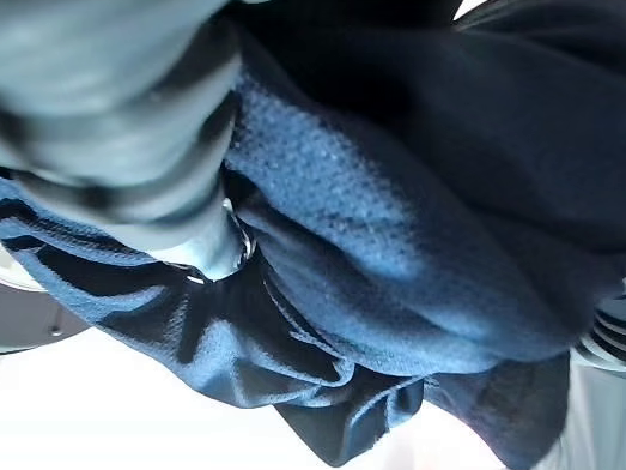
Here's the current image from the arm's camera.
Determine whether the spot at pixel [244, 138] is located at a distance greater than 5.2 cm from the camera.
Yes

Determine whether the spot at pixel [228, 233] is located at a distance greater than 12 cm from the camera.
No

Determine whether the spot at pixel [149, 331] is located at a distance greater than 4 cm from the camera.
Yes

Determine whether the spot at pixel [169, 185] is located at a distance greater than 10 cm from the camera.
No

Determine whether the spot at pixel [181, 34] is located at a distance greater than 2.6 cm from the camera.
Yes

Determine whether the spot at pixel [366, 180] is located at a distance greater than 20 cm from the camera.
No

